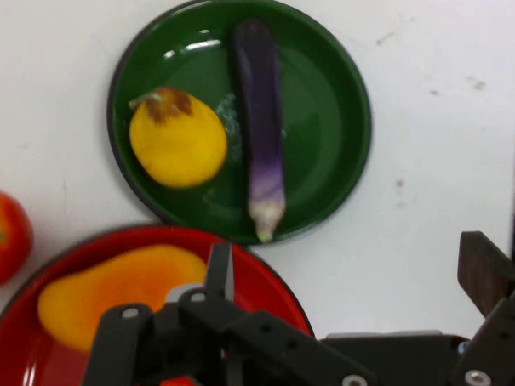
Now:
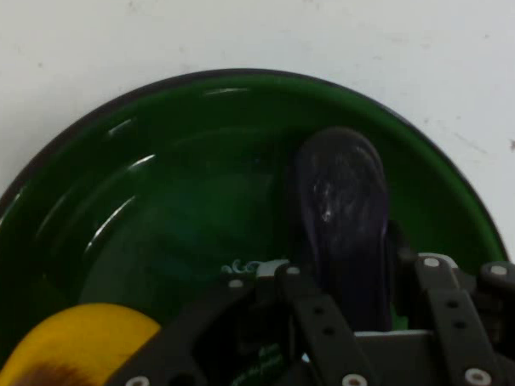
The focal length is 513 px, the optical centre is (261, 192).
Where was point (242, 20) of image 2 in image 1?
out of view
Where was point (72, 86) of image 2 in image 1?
[160, 12]
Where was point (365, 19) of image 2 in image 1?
out of view
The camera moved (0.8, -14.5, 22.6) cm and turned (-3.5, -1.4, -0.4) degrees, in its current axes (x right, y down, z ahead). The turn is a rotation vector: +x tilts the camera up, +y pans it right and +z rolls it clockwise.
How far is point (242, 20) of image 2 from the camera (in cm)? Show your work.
Match in image 1: out of view, so can't triangulate
Depth by eye ≈ 24.7 cm
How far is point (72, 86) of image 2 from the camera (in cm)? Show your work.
Match in image 1: (160, 12)
Lens distortion: small
With the camera's turn undone = (160, 12) rotated by (3.5, 1.4, 0.4) degrees = (172, -24)
Disparity in y = -24 - 86 = -110 px
Pixels from centre = -24 - 192 = -216 px
Depth = (focal length · move down - pixels from centre · move ahead) / disparity = (513 · (-14.5) - (-216) · 22.6) / (-110) = (-7438.5 - (-4881.6)) / (-110) = -2556.9 / (-110) = 23.2 cm
